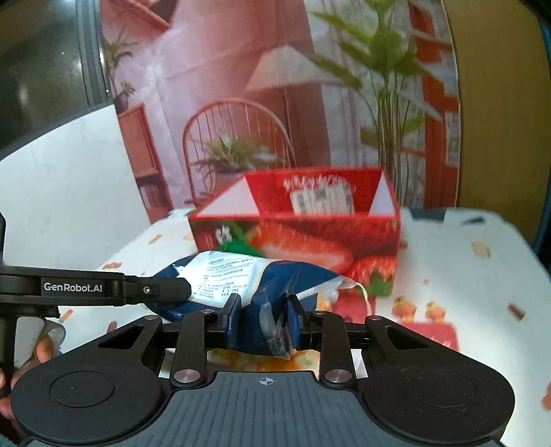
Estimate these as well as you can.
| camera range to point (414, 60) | 18.2 inches |
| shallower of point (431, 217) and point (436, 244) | point (436, 244) |
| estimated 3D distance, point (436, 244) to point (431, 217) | 4.8 inches |
